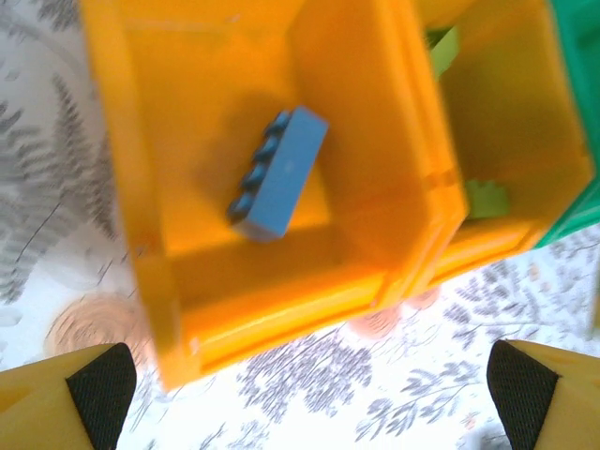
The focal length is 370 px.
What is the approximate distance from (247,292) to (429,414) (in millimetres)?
147

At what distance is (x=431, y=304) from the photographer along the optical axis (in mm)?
244

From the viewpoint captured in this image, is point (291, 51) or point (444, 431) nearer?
point (291, 51)

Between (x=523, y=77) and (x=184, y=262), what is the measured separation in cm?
22.4

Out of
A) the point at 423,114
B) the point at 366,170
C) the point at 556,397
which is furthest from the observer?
the point at 366,170

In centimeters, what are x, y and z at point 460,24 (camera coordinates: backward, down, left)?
(-24.6, -13.7, -10.7)

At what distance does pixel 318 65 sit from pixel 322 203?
7.5 centimetres

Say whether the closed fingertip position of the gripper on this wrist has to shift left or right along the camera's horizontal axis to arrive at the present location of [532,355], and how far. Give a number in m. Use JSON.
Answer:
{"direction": "right", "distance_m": 0.048}

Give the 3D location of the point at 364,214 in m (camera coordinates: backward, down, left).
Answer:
(-0.184, -0.006, -0.031)

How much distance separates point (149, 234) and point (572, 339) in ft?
1.156

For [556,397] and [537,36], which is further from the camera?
[537,36]

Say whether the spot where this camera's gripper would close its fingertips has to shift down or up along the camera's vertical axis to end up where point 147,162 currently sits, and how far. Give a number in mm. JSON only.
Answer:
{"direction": "up", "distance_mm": 52}

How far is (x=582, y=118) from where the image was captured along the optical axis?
0.678 feet

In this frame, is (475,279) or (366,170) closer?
(366,170)

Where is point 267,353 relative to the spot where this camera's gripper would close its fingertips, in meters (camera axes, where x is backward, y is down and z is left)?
(-0.099, 0.033, 0.021)

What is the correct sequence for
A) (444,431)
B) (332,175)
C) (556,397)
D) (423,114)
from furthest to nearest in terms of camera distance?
(444,431), (332,175), (423,114), (556,397)

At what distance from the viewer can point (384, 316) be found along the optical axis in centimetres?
22.7

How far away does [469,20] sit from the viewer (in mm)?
240

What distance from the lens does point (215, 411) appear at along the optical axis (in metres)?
0.177

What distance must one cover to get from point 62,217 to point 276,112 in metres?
0.120

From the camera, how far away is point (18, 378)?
0.072 meters

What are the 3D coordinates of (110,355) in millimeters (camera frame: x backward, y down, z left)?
(-84, 30, 45)

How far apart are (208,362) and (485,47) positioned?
0.815ft

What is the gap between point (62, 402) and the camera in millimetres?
69

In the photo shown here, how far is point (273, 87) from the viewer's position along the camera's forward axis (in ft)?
0.690

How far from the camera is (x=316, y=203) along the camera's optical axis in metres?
0.212

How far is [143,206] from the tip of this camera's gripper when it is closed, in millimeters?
62
